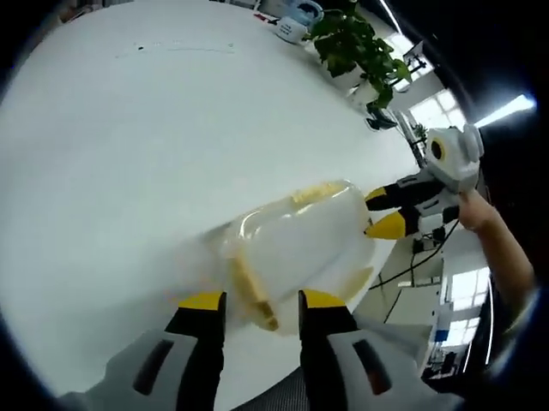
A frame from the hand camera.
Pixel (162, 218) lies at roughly 0.15m from the camera.
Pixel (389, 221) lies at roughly 0.17m from the camera.
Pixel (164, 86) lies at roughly 0.18m from the camera.
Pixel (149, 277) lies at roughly 0.13m from the camera.
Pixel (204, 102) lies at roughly 0.21m from the camera.
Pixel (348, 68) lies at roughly 0.41m from the camera.
